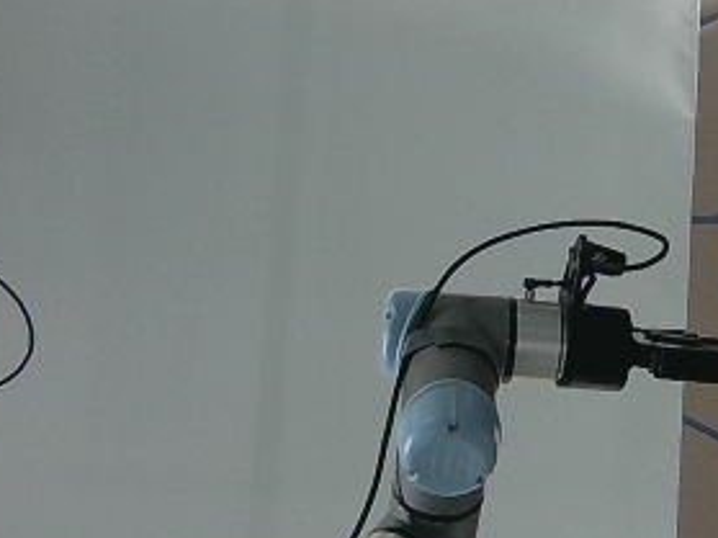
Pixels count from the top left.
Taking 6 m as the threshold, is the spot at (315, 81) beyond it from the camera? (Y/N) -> N
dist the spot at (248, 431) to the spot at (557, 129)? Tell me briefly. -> Roughly 0.92 m.
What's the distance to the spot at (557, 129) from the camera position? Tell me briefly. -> The depth is 2.59 m.
